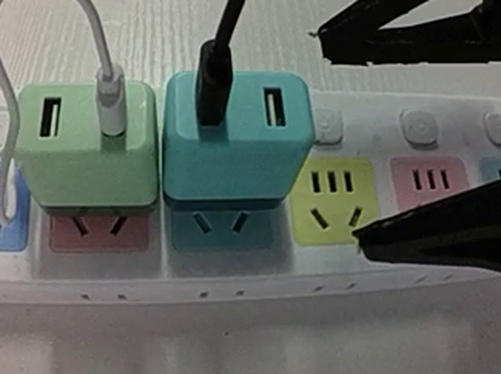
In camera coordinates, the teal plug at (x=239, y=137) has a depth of 14 centimeters.
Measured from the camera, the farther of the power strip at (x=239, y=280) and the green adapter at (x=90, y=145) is the power strip.
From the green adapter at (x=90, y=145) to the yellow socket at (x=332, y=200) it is 9 centimeters.
